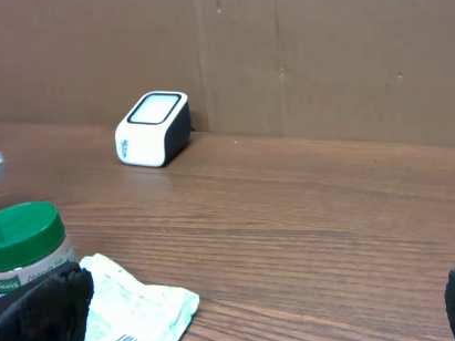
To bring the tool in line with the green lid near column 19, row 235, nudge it left.
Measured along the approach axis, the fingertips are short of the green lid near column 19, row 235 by thirteen centimetres.
